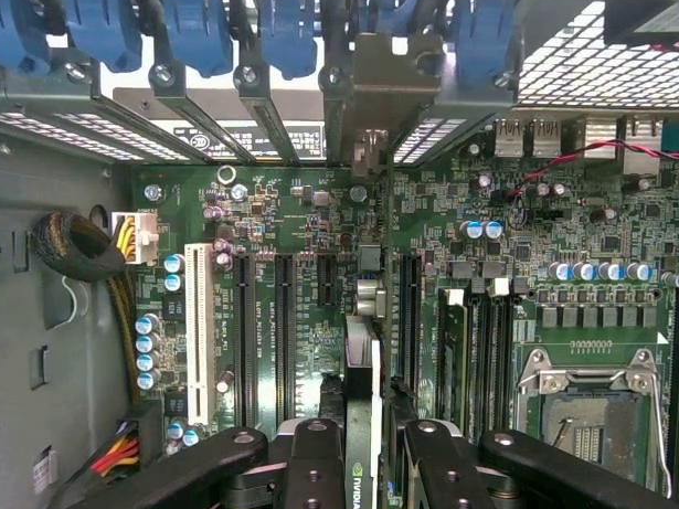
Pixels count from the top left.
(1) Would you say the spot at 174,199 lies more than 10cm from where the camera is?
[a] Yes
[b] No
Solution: [a] Yes
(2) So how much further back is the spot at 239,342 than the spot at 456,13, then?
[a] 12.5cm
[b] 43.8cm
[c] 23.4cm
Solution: [a] 12.5cm
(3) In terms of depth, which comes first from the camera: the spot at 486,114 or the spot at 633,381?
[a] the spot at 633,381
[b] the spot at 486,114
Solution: [b] the spot at 486,114
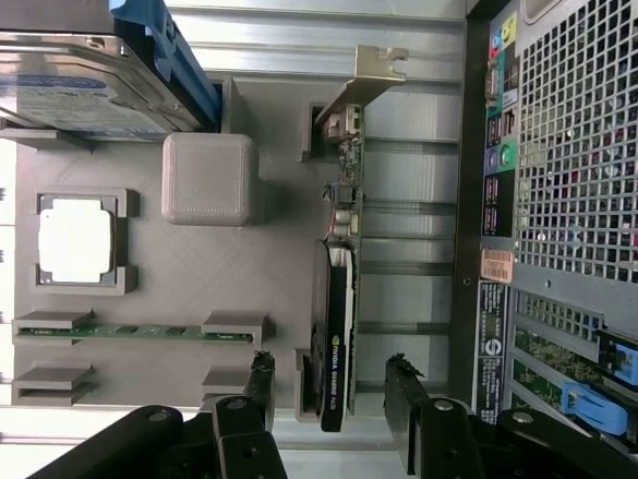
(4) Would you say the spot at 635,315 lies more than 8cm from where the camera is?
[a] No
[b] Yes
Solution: [b] Yes
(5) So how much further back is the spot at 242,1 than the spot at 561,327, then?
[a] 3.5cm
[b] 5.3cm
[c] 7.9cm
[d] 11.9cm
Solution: [c] 7.9cm
